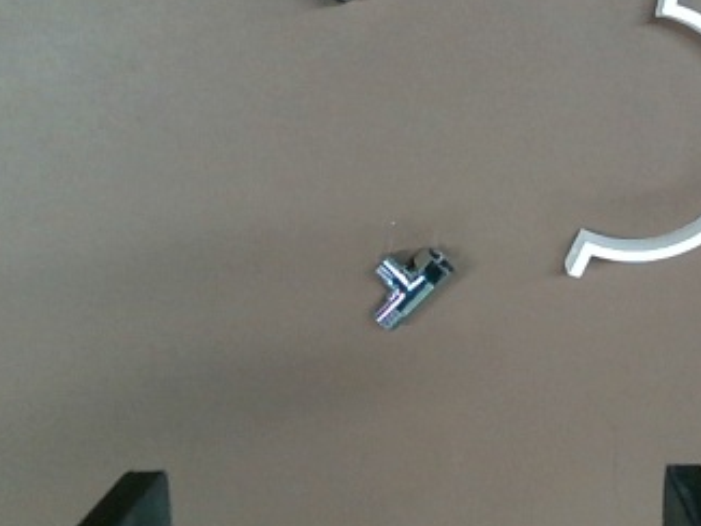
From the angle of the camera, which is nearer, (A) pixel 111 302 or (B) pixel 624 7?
(B) pixel 624 7

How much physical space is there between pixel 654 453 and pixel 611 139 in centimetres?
21.4

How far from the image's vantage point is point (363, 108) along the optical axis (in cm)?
52.4

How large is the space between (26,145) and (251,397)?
219mm

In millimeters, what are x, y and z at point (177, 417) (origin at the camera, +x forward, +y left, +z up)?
(597, 113, -102)

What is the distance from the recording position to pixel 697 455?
545 mm

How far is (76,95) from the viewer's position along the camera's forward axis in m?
0.552

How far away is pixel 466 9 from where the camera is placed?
19.60 inches

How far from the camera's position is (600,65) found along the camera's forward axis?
493mm

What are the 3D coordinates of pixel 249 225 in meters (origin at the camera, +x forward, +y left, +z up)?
(0.555, 0.064, 0.025)

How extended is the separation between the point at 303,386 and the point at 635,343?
22.1 cm

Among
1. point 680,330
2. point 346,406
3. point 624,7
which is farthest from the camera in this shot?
point 346,406

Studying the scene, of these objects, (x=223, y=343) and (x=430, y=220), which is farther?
(x=223, y=343)

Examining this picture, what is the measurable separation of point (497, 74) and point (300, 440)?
0.909 feet

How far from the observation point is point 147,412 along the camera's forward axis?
60.0cm

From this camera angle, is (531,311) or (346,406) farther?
(346,406)

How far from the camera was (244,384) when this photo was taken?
583mm

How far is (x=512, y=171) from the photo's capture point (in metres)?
0.518

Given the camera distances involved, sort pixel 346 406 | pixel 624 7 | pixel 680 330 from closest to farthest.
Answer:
1. pixel 624 7
2. pixel 680 330
3. pixel 346 406

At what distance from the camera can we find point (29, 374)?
1.989 feet

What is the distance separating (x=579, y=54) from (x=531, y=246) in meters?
0.125

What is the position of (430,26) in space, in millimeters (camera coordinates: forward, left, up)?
(504, -49, 146)

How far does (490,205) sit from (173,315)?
221 mm
